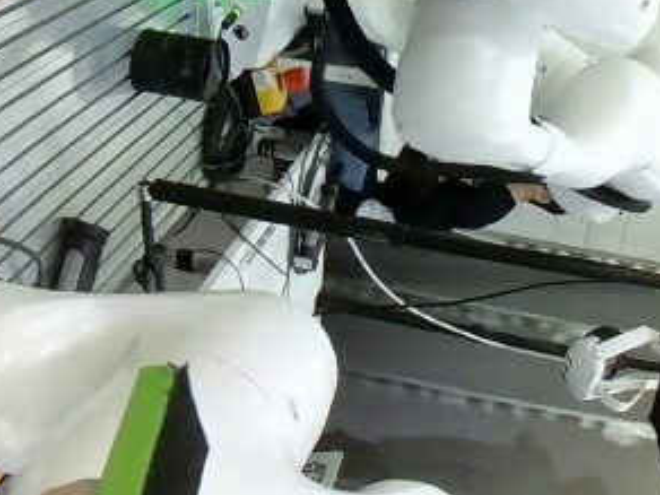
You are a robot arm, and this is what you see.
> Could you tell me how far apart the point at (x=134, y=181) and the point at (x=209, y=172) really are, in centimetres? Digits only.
22.6
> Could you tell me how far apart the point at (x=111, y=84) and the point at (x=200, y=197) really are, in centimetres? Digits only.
19.9
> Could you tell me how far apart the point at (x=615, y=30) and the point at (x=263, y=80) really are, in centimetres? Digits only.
78.9
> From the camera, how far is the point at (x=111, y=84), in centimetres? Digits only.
91.6
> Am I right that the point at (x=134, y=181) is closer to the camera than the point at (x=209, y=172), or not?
Yes.
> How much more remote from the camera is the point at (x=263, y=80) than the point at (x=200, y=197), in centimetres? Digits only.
38.2
